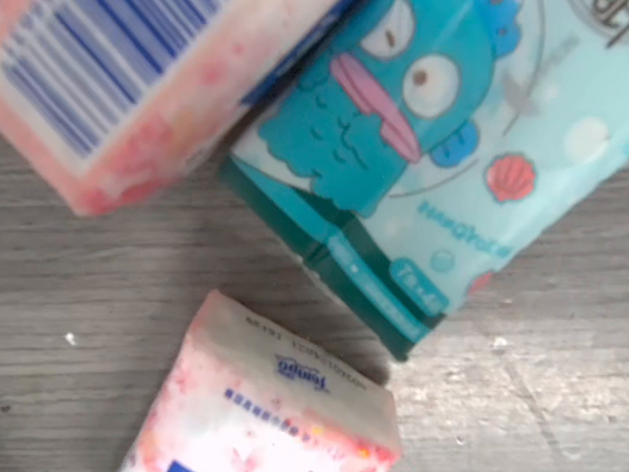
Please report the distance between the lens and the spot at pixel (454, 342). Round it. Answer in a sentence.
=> Seen from the camera, the spot at pixel (454, 342) lies at a depth of 0.13 m.
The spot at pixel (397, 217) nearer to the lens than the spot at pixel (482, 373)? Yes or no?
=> Yes
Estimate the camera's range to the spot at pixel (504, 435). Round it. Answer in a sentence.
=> The distance from the camera to the spot at pixel (504, 435) is 0.13 m.
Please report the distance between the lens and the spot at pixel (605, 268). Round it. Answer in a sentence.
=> From the lens, the spot at pixel (605, 268) is about 0.12 m away.
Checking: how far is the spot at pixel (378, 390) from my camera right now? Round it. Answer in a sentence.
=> The photo places the spot at pixel (378, 390) at a depth of 0.12 m.
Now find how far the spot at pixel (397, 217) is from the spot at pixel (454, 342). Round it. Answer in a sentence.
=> The Euclidean distance from the spot at pixel (454, 342) to the spot at pixel (397, 217) measures 0.05 m.
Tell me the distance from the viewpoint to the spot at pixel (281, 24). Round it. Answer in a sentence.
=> The range from the camera to the spot at pixel (281, 24) is 0.07 m.
